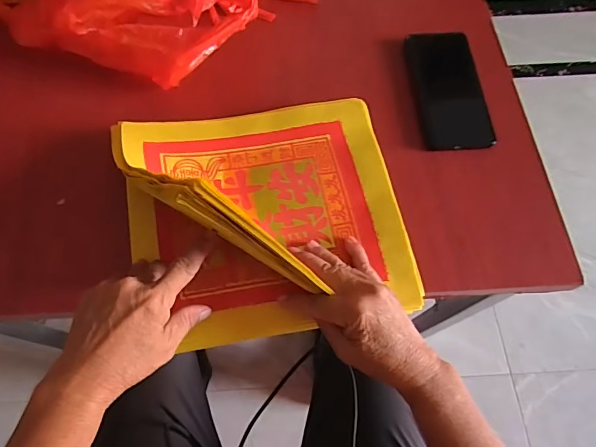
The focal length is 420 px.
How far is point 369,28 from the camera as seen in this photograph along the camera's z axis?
21.42 inches

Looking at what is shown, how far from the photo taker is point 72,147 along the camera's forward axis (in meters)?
0.453

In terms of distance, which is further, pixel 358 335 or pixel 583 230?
pixel 583 230

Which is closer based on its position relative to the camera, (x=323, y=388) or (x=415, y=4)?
(x=323, y=388)

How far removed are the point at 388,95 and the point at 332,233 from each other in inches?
7.77

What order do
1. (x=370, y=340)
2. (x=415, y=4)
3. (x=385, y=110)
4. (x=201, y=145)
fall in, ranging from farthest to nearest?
(x=415, y=4), (x=385, y=110), (x=201, y=145), (x=370, y=340)

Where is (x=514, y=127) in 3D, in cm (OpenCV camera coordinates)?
(23.8, -10.5, 48.7)

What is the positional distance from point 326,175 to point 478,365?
74.9 cm

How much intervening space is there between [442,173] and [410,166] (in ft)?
0.113

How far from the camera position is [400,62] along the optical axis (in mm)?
522

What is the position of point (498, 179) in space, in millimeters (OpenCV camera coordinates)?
(212, -46, 466)

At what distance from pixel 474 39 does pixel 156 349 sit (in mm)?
506

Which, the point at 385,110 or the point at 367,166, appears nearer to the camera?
the point at 367,166

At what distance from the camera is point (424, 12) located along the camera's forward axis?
54.9 cm

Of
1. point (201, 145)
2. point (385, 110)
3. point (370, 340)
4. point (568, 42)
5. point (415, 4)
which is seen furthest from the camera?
point (568, 42)

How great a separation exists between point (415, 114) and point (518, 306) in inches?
26.82

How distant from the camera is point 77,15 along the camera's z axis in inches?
17.35

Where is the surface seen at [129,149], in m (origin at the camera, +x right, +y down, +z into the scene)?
(-0.165, -0.072, 0.404)

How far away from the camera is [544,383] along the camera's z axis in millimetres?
918

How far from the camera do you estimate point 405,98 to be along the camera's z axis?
0.501m

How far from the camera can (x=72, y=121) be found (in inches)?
18.54

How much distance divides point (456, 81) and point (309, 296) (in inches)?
12.80

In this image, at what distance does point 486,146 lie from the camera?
0.478 metres
